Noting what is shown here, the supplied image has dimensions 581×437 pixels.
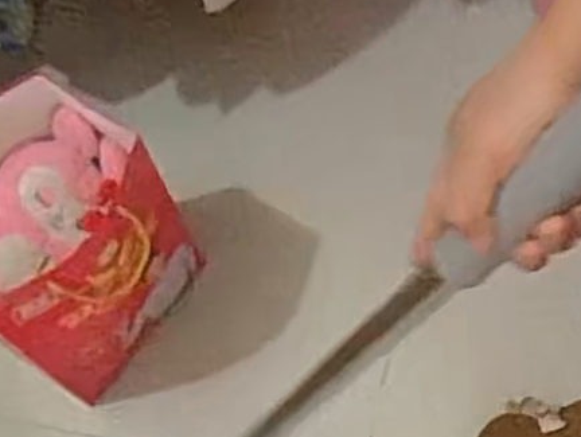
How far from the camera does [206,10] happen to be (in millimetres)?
1393

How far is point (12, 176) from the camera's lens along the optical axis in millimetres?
1097

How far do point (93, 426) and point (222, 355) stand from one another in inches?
8.03

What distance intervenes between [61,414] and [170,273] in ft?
0.789

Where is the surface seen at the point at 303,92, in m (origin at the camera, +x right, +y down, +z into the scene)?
(0.022, -0.185, 1.509)

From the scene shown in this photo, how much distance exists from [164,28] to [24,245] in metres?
0.445

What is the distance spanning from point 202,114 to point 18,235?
0.444 m

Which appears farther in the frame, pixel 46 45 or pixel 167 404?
pixel 46 45

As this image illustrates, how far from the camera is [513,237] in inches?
18.94

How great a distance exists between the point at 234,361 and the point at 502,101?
101.2 centimetres

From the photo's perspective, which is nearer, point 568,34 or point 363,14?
point 568,34

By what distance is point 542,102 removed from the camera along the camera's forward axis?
1.482 feet

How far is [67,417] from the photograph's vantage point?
4.310ft

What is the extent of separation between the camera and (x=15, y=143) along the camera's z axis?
3.562 feet

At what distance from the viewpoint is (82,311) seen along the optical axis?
3.594 ft

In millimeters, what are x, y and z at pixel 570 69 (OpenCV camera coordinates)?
(125, -67, 440)

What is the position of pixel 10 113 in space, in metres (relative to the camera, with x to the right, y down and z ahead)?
(-0.282, -0.104, 1.076)

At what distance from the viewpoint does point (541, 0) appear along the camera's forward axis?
1523 millimetres

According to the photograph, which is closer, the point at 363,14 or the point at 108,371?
the point at 108,371

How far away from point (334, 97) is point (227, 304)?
0.358 m

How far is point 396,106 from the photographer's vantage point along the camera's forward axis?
5.117 ft

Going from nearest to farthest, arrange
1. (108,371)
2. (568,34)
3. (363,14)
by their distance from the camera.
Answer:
(568,34) → (108,371) → (363,14)

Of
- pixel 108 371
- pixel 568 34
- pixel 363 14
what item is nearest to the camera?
pixel 568 34
